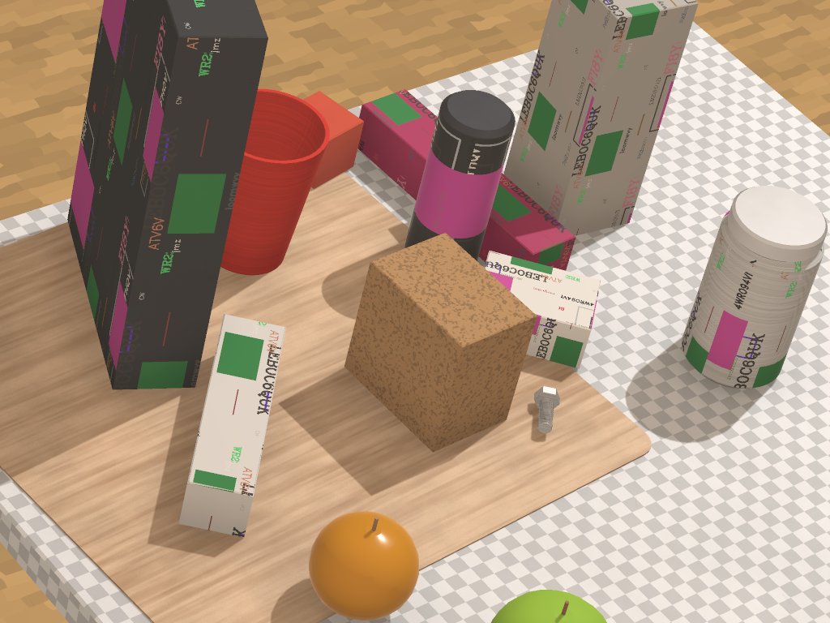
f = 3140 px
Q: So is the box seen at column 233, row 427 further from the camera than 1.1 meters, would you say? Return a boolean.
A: True
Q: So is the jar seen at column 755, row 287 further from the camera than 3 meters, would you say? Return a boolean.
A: False
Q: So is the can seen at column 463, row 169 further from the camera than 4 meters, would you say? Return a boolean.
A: False
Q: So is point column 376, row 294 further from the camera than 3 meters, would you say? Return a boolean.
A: False
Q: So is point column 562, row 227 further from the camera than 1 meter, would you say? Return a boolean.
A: True
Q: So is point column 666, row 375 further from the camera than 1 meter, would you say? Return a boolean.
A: True
